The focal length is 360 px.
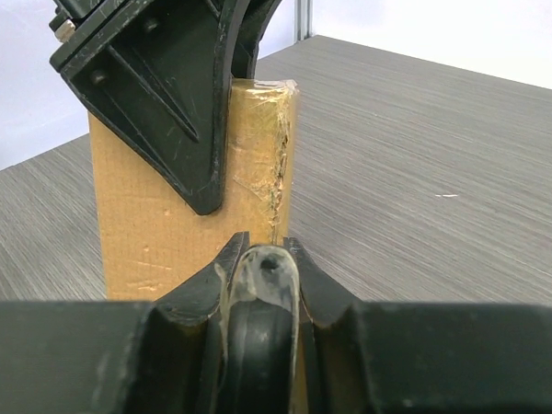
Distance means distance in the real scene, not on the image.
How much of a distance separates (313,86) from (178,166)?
1.534 ft

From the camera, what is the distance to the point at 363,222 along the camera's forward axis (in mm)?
348

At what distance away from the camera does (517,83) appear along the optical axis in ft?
1.823

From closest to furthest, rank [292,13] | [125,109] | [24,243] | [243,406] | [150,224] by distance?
[243,406] < [125,109] < [150,224] < [24,243] < [292,13]

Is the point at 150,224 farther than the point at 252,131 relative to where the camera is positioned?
Yes

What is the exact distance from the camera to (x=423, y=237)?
330 millimetres

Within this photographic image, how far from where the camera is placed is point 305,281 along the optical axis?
9.7 centimetres

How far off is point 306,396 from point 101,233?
0.494 feet

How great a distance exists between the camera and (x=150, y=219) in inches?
6.86

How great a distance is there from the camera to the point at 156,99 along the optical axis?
0.140m

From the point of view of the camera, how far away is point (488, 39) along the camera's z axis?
583 millimetres

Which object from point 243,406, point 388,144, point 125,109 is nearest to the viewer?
point 243,406

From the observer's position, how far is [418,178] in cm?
39.4

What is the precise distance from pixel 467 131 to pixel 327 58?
0.305m

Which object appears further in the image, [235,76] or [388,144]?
[388,144]

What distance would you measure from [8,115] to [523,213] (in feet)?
2.066

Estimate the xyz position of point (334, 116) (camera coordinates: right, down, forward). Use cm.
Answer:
(8.1, -12.6, 50.1)

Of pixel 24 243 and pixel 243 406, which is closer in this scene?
pixel 243 406

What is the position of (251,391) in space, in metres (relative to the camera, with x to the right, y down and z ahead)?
(-0.005, 0.038, 0.075)

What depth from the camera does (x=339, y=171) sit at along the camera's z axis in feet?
1.337

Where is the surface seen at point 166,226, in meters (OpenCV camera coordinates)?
(-0.054, 0.010, 0.175)

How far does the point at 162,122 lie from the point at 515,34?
63.0cm

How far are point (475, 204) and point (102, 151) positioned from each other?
1.119ft
